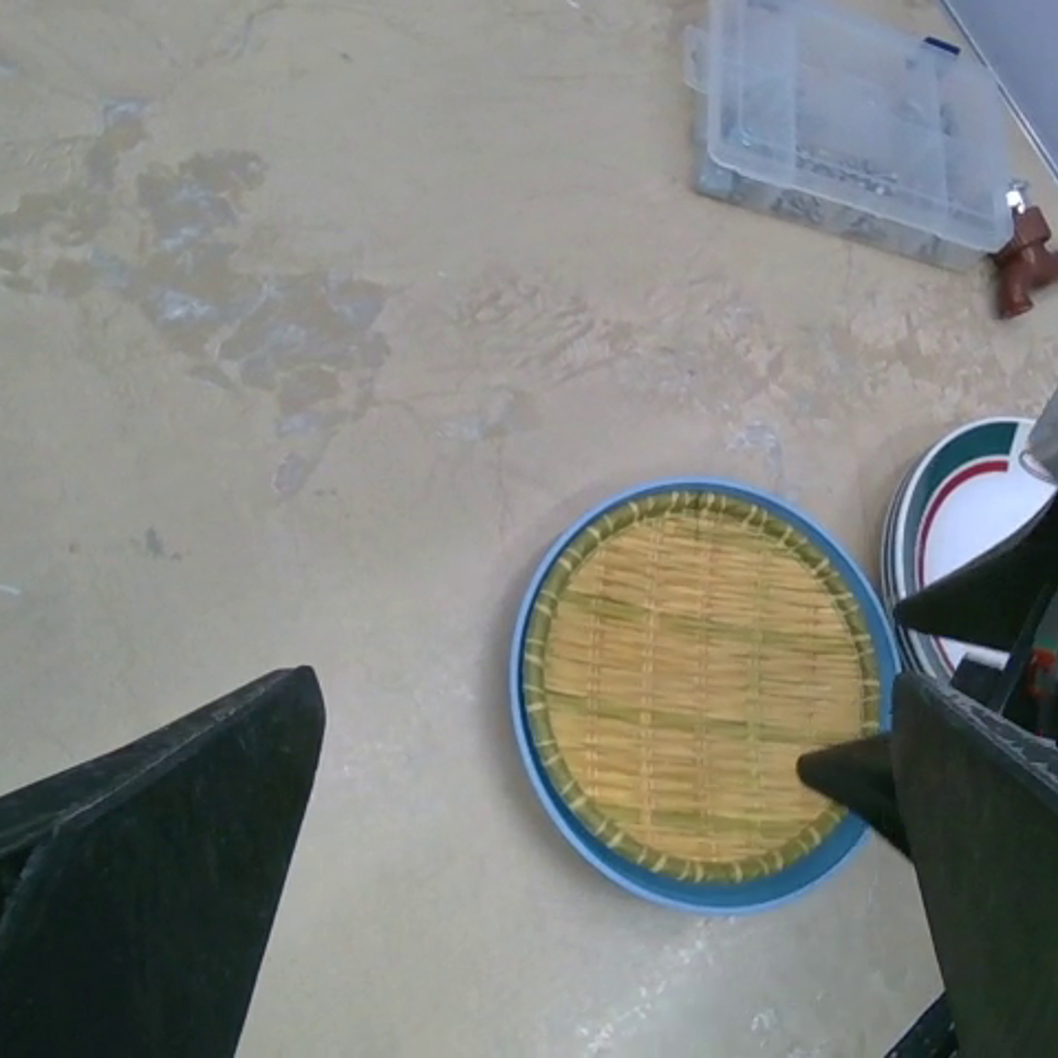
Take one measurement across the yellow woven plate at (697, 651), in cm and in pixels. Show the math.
True span ≈ 17.9 cm
Opposite edges: (628, 860), (766, 507)
Span in the image = √((766 − 628)² + (860 − 507)²) = 379 px
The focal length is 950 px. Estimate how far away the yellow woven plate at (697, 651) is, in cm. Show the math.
Distance from the camera = focal length × true span / span in the image = 950 × 17.9 / 379 = 44.9 cm
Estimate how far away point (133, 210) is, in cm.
42.2
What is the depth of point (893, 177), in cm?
55.9
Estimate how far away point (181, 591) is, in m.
0.386
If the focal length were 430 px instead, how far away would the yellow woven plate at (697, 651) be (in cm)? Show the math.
Distance from the camera = focal length × true span / span in the image = 430 × 17.9 / 379 = 20.3 cm
